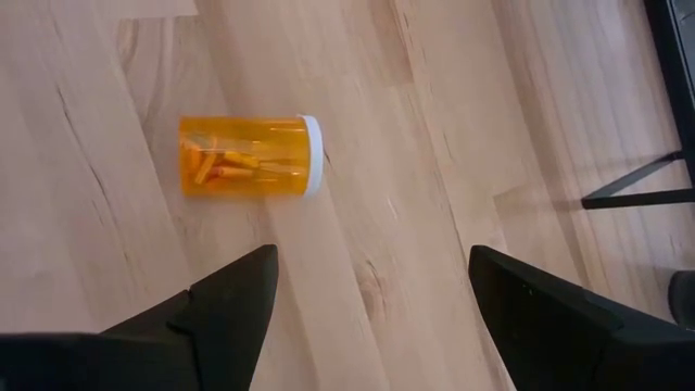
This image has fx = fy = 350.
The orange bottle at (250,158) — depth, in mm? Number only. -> 180
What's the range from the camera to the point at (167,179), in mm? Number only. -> 184
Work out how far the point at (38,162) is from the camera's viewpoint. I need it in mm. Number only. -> 161
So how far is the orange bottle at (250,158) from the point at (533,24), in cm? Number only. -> 31.0
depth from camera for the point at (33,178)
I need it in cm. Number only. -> 15.9
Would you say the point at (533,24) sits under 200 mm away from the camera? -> No
